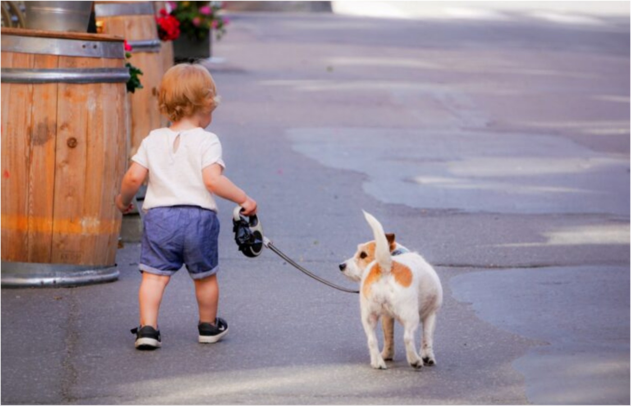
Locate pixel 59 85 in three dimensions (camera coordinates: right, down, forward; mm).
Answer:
(-1353, -621, 12617)

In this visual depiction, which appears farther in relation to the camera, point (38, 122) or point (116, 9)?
point (116, 9)

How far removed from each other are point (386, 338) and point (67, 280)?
2.96 metres

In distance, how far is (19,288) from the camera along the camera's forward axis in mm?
12930

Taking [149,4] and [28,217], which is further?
[149,4]

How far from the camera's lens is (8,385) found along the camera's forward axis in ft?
32.3

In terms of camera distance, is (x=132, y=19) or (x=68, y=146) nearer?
(x=68, y=146)

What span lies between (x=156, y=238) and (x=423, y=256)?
452 centimetres

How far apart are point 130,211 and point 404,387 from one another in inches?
225

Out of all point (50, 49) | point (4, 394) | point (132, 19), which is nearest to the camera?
point (4, 394)

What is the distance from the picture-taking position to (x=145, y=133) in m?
18.8

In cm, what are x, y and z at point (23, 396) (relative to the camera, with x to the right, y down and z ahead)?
(-117, 77, 954)

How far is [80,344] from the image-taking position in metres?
11.0

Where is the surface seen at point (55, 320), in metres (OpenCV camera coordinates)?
(-1.29, 0.58, 11.78)

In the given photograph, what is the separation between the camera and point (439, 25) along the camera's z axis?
63.4 m

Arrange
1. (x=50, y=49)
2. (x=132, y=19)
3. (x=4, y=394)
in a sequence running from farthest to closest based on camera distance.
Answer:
(x=132, y=19), (x=50, y=49), (x=4, y=394)

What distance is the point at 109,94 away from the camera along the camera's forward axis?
42.0 feet

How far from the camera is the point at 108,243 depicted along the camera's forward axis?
13.3m

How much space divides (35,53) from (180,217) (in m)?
2.16

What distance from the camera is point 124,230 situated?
15492 mm

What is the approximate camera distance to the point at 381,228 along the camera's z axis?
32.1 feet

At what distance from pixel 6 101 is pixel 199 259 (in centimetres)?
220

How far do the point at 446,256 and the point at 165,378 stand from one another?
5.35 metres
